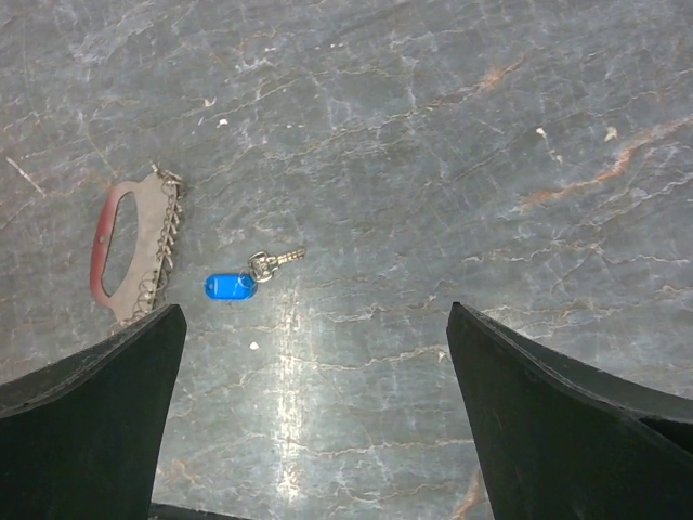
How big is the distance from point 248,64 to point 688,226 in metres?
0.370

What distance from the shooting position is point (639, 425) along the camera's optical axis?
2.50 inches

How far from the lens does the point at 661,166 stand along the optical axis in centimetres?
34.2

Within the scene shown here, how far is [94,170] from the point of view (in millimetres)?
449

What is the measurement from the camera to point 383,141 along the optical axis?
0.387 meters

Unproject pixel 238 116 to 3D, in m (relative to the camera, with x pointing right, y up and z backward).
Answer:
(-0.098, 0.130, -0.416)

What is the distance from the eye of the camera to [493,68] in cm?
37.0

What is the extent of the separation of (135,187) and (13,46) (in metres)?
0.229

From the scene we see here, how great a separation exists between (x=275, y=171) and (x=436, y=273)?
163 millimetres

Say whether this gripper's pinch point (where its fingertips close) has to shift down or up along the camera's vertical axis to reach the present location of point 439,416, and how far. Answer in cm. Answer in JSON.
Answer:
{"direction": "down", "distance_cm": 10.4}

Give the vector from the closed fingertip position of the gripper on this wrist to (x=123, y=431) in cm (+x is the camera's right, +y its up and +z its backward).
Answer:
(-3.9, -2.0, 4.8)

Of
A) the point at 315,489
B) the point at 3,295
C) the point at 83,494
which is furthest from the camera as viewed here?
the point at 3,295

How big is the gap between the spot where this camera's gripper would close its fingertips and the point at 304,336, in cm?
25.1

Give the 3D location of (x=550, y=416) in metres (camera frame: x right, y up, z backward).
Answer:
(0.037, -0.028, -0.086)

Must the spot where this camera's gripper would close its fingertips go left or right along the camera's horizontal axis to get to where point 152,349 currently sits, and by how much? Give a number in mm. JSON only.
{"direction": "left", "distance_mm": 41}

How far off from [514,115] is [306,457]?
1.058ft

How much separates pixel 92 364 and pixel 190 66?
1.326 ft

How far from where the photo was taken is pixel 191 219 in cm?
42.3

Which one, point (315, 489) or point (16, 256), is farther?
point (16, 256)

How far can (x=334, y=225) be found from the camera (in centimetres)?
39.3

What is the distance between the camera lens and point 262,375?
1.316 ft

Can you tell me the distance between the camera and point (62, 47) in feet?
1.523

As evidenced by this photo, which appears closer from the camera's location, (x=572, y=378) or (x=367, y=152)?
(x=572, y=378)

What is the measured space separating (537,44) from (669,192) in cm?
14.5

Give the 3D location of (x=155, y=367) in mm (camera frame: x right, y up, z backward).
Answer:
(-51, -29, -121)

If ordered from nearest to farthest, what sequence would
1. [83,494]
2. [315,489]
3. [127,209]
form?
[83,494], [315,489], [127,209]

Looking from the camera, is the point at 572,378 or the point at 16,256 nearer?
the point at 572,378
